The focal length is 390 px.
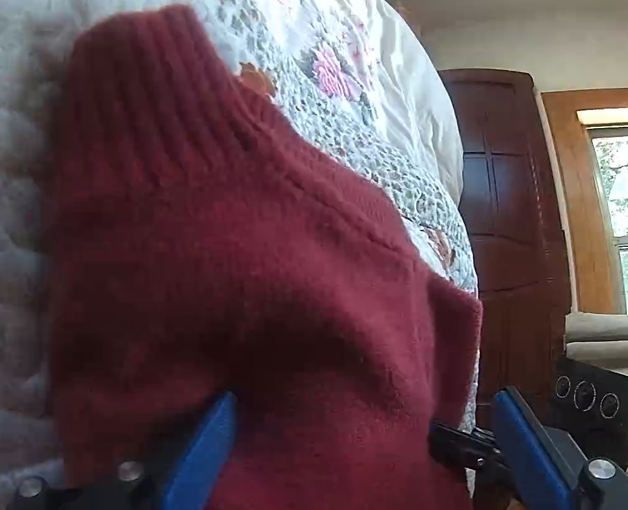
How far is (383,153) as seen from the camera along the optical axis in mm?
495

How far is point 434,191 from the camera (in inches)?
21.05

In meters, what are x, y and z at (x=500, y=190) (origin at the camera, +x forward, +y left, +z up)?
(1.261, -0.663, 0.243)

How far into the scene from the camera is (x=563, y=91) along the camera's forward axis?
1.33m

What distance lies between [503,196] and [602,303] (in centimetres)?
53.0

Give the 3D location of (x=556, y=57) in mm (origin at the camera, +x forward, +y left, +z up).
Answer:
(1394, -1105, 982)

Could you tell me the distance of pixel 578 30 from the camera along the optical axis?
1366 millimetres

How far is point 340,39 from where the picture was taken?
0.74 m

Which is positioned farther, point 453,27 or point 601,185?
point 453,27

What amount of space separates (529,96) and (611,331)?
1.04 metres

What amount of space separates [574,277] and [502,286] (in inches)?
12.11

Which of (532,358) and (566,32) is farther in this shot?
(566,32)

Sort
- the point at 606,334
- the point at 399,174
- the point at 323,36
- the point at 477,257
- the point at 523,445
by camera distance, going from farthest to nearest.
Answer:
1. the point at 477,257
2. the point at 606,334
3. the point at 323,36
4. the point at 399,174
5. the point at 523,445

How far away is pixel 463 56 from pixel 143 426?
203.8 centimetres

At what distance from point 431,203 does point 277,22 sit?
0.41 meters

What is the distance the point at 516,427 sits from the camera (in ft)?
0.28

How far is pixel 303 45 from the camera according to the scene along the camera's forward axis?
63.3 cm

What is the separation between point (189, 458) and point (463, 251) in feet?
2.04

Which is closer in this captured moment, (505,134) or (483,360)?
(483,360)

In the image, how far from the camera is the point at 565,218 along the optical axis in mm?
1213

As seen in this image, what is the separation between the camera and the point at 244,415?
0.12 meters

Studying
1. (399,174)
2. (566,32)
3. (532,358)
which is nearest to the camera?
(399,174)

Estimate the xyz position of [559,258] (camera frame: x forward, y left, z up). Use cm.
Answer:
(114.0, -84.0, 0.2)
